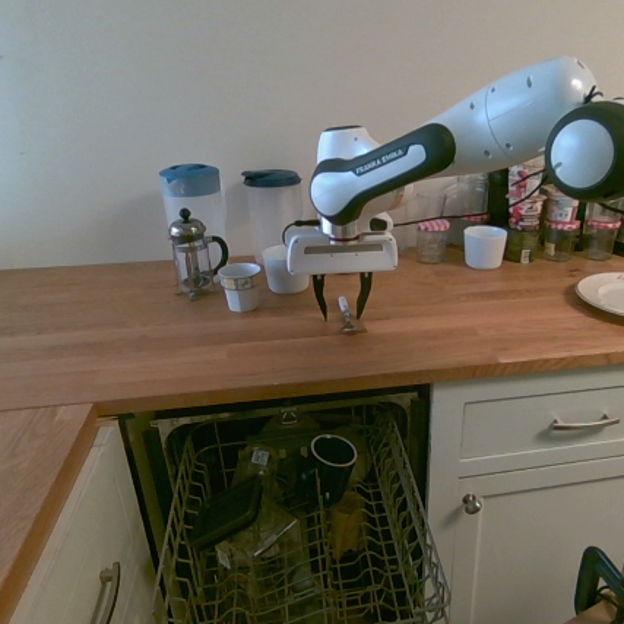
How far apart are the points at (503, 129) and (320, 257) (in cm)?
43.4
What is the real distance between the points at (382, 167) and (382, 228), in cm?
23.2
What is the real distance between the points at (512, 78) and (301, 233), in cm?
45.6
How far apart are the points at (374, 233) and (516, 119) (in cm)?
37.9
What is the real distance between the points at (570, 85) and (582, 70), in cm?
2.8
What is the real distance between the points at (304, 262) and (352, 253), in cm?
8.7
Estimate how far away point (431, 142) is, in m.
0.747
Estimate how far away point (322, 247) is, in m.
1.036
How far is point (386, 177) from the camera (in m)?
0.798
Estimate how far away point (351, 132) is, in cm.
93.8
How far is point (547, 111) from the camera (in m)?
0.675
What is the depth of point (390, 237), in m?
1.041
